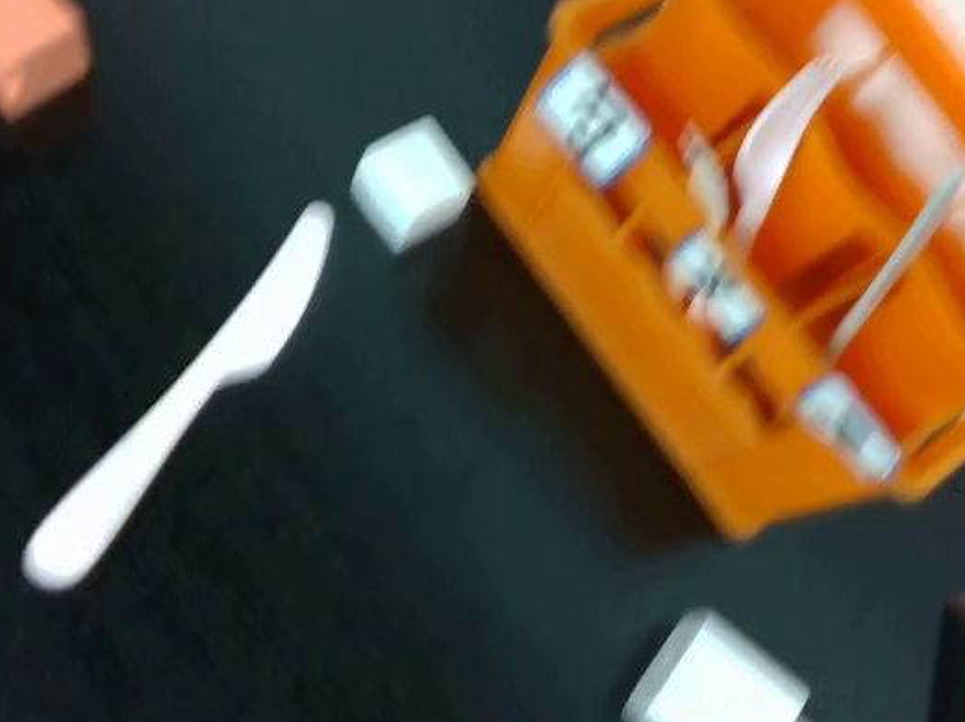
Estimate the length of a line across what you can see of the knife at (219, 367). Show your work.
Physical span ≈ 17.1 cm
Edges: (35, 586), (332, 234)
Apparent span = √((332 - 35)² + (586 - 234)²) = 461 px
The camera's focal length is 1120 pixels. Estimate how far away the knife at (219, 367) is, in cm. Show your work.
Depth = focal length · physical span / apparent span = 1120 · 17.1 / 461 = 41.5 cm
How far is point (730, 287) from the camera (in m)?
0.37
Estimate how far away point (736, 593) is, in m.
0.47
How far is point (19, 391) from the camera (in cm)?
40.5
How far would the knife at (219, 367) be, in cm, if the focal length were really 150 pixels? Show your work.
Depth = focal length · physical span / apparent span = 150 · 17.1 / 461 = 5.6 cm
